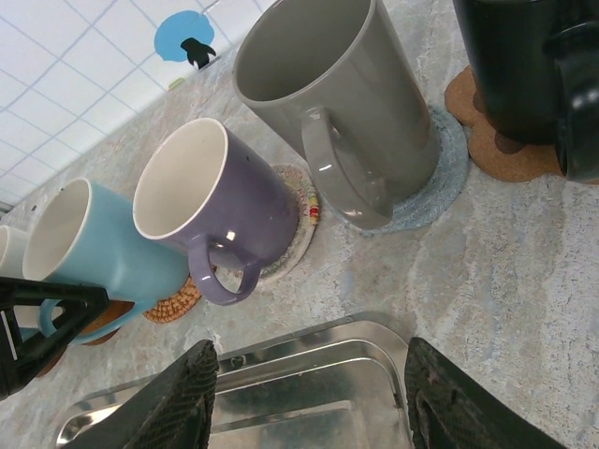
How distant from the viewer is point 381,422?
19.8cm

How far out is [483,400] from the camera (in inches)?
2.45

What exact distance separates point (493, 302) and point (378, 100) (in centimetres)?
12.0

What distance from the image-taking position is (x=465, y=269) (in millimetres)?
206

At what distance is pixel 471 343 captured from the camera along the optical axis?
0.623 ft

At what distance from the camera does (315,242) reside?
269mm

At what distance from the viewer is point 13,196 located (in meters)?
0.731

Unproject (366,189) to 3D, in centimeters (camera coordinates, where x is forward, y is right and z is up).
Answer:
(20.3, 3.5, 2.0)

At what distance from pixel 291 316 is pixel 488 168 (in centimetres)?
15.8

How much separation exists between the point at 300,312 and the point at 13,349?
166 millimetres

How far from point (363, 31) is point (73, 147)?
0.653 m

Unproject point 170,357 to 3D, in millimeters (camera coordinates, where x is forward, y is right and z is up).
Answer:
(305, -111, -111)

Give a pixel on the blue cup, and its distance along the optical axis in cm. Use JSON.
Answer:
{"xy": [94, 244], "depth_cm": 24.6}

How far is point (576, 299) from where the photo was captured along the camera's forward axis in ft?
0.568

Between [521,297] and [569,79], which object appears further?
[521,297]

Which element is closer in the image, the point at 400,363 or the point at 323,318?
the point at 400,363

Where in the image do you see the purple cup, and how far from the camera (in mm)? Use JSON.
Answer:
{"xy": [210, 200], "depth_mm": 205}

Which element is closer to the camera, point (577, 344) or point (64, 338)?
point (577, 344)

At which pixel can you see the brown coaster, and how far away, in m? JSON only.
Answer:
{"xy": [173, 301], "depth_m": 0.323}

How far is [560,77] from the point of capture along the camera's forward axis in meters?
0.134
